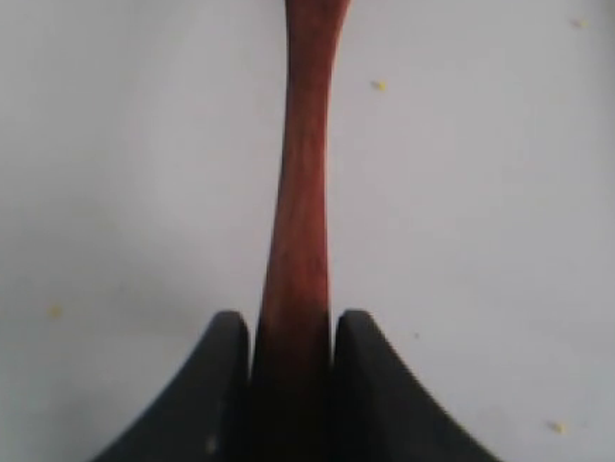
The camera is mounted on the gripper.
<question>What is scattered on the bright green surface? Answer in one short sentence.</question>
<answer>The surface is pale grey or white, not bright green, and it has small yellow specks on it.</answer>
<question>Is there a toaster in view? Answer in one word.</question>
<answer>No</answer>
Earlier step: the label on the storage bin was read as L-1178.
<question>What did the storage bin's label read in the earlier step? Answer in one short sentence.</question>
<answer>The storage bin's label read L-1178.</answer>
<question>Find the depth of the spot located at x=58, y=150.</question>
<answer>Along the camera's viewing axis, the spot located at x=58, y=150 is 14.4 centimetres out.</answer>
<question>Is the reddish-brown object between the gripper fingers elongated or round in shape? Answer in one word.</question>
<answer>Elongated</answer>
